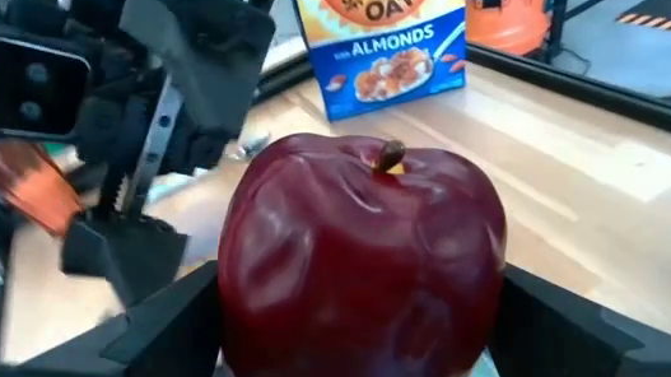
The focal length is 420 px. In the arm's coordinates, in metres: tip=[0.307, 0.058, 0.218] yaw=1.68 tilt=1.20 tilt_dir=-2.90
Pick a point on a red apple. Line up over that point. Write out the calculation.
Red apple: pixel (362, 246)
Going straight down, the gripper lands at: (347, 276)
Offset right in the image ≈ 0.009 m
Offset up in the image ≈ -0.016 m (as if seen from straight overhead; perspective puts the point's pixel above the landing spot)
Image right, in the arm's axes = (cos(yaw), sin(yaw)) = (cos(1.68), sin(1.68)) = (-0.109, 0.994)
Image up, in the arm's axes = (-sin(yaw), cos(yaw)) = (-0.994, -0.109)
Move = offset right × image right + offset up × image up = 0.009 × (-0.109, 0.994) + (-0.016) × (-0.994, -0.109) = (0.015, 0.011) m
Goal = tip + move = (0.307, 0.058) + (0.015, 0.011) = (0.322, 0.069) m
Length of the move = √(0.015² + 0.011²) = 0.019 m
Lined up to begin with (within 0.02 m)? 0.019 < 0.02, so yes
